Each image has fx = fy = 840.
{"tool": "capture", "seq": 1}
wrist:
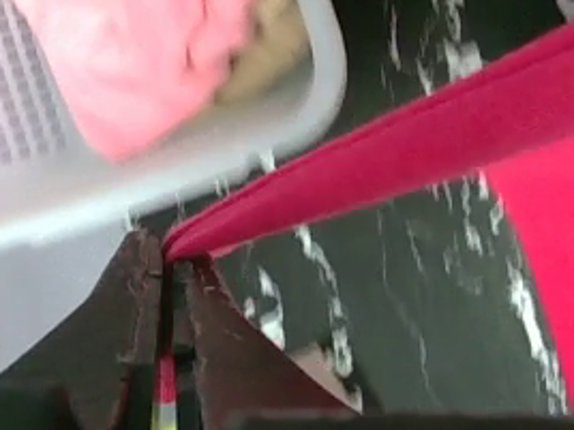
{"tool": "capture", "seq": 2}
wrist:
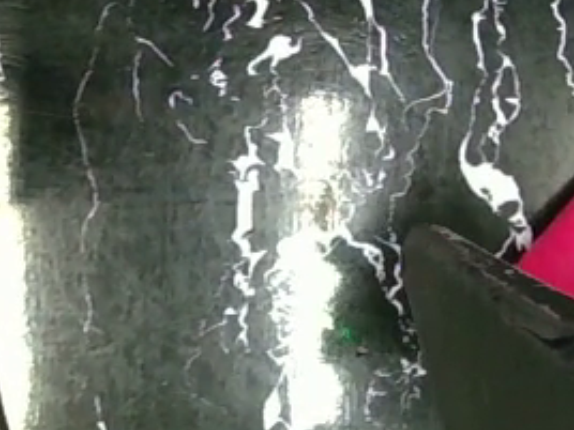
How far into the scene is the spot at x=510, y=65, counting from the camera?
34.2 centimeters.
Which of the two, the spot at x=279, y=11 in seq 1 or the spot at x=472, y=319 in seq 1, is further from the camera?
The spot at x=472, y=319 in seq 1.
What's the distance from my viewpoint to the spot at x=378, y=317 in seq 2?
34.8 centimeters.
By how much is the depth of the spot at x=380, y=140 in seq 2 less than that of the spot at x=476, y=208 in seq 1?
10.4 centimeters.
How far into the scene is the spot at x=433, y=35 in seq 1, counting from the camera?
43.1 centimeters.
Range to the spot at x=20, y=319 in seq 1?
49.2 centimeters.
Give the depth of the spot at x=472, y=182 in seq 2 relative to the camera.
34.7 centimeters.
